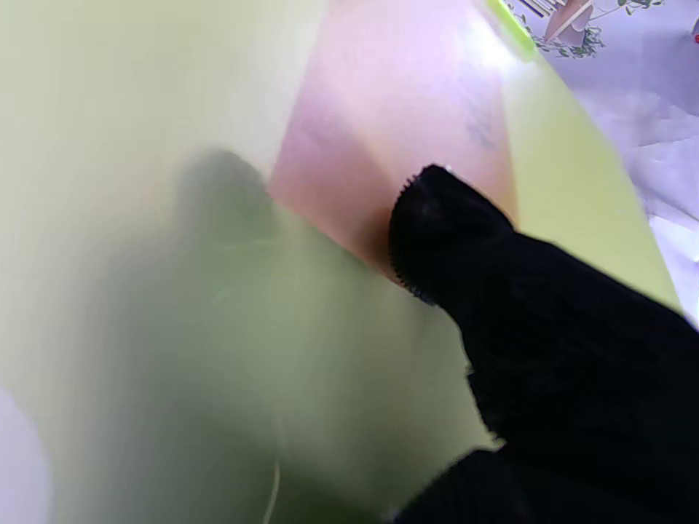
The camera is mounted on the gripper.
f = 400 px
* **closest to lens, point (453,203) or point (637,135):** Point (453,203)
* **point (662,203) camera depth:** 33 inches
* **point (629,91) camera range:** 36 inches
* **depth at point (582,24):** 37 inches
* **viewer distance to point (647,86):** 37 inches
